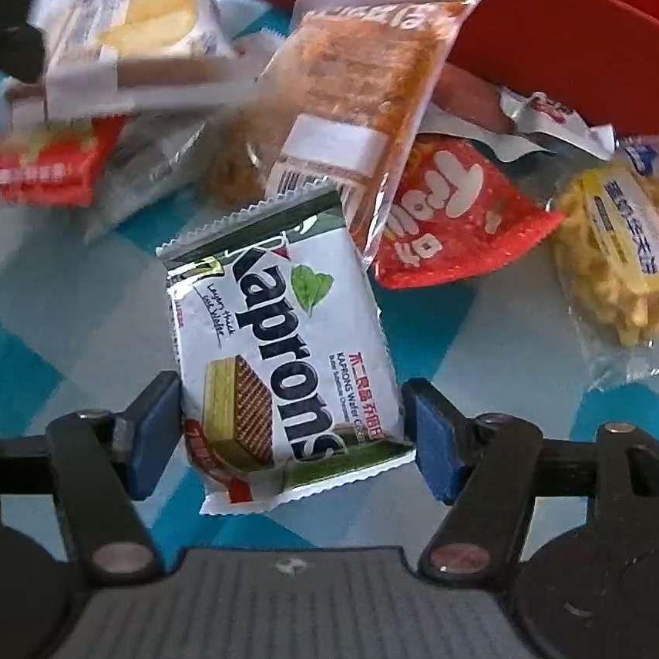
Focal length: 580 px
(1) I'd like the real length of the wafer pack at (291,395), please.
1. 6.8 centimetres
2. 56.0 centimetres
3. 27.8 centimetres
4. 13.8 centimetres
Solution: 1
(2) Which has the larger depth value, the wafer pack at (291,395) or the red box at (586,15)?
1. the wafer pack
2. the red box
Solution: 2
(3) i wonder if the wafer pack at (291,395) is wider than 3.5 centimetres
1. Yes
2. No
Solution: 1
(4) Could you work out the distance between the wafer pack at (291,395) and the red box at (586,15)?
1. 44.6 centimetres
2. 22.0 centimetres
Solution: 2
